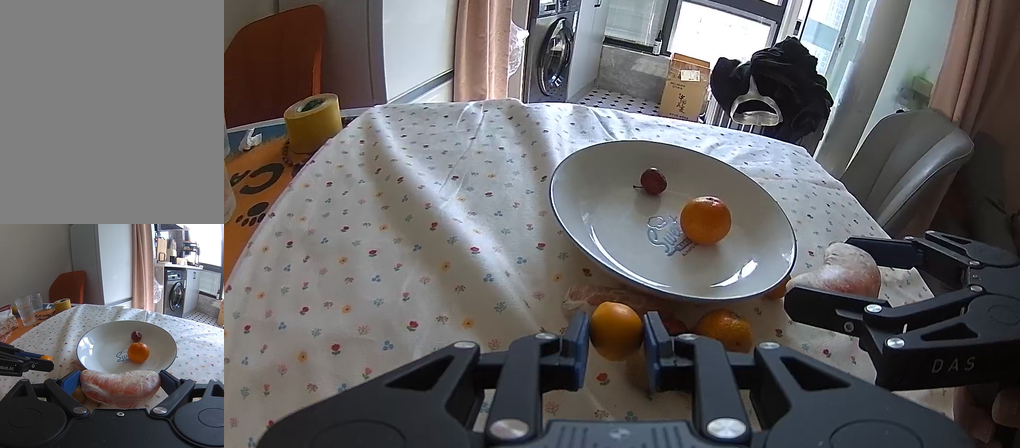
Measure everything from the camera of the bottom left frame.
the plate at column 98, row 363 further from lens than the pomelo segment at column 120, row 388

yep

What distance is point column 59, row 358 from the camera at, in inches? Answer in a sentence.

In camera coordinates, point column 59, row 358 has a depth of 11.6 inches.

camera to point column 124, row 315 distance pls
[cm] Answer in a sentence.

The estimated depth of point column 124, row 315 from the camera is 46.3 centimetres.

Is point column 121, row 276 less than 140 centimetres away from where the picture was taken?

yep

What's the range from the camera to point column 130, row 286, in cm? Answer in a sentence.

Point column 130, row 286 lies at roughly 119.2 centimetres from the camera.

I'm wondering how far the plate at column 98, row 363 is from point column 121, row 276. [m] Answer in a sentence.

As the crow flies, point column 121, row 276 to the plate at column 98, row 363 is 1.004 metres.

